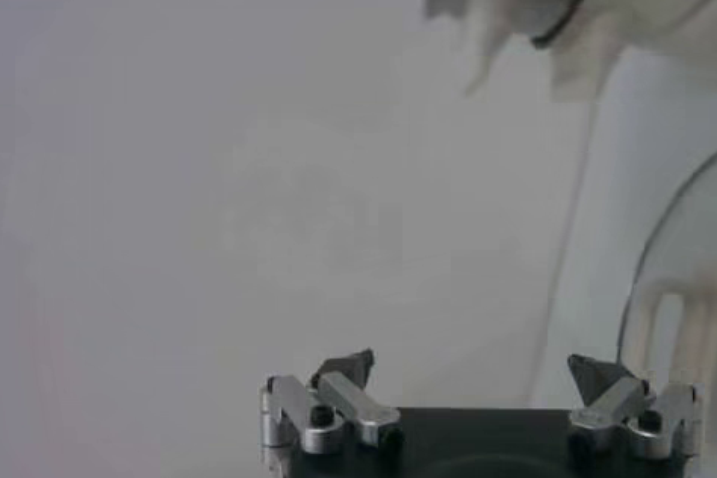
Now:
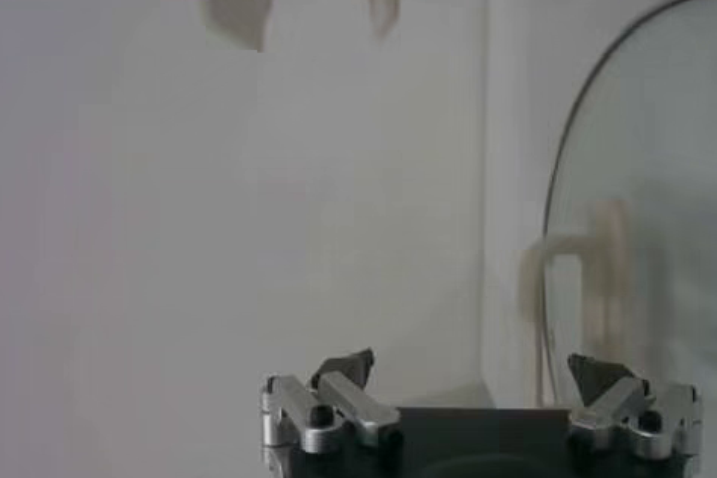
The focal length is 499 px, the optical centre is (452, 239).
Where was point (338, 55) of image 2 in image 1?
[468, 110]
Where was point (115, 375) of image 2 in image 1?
[213, 339]
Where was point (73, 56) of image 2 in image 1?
[264, 72]
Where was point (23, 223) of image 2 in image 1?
[184, 194]
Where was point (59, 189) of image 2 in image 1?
[220, 173]
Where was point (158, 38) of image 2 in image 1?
[331, 70]
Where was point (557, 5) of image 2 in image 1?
[675, 108]
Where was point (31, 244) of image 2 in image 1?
[184, 212]
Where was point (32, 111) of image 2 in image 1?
[221, 108]
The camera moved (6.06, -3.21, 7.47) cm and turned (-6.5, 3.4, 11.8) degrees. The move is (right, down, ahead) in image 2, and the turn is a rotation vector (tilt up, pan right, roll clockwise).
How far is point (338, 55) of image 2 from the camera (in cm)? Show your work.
Match in image 1: (468, 110)
Lens distortion: small
Without the rotation = (468, 110) rotated by (6.5, -3.4, -11.8) degrees = (405, 50)
Disparity in x = 405 - 338 = 67 px
Pixels from centre = 405 - 452 = -47 px
Depth = (focal length * move right - pixels from centre * move ahead) / disparity = (499 * 6.06 - (-47) * 7.47) / 67 = (3023.94 - (-351.09)) / 67 = 3375.03 / 67 = 50.4 cm
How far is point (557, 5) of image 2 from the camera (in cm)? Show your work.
Match in image 1: (675, 108)
Lens distortion: small
Without the rotation = (675, 108) rotated by (6.5, -3.4, -11.8) degrees = (611, 8)
Disparity in x = 611 - 557 = 54 px
Pixels from centre = 611 - 452 = 159 px
Depth = (focal length * move right - pixels from centre * move ahead) / disparity = (499 * 6.06 - 159 * 7.47) / 54 = (3023.94 - 1187.73) / 54 = 1836.21 / 54 = 34.0 cm
